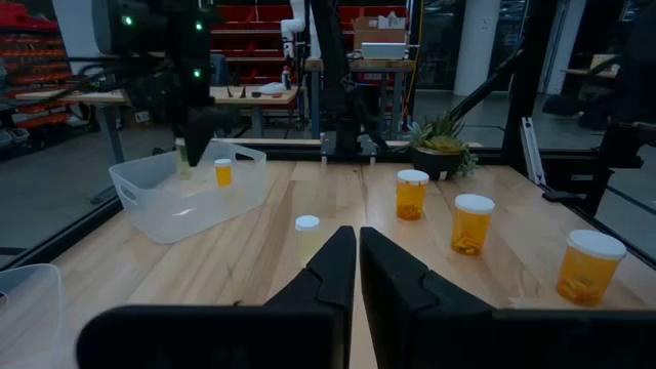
The white cap at pixel (596, 244) lies to the gripper's right.
The approach-axis offset between the TCP and the white cap at pixel (596, 244) is 19 cm.
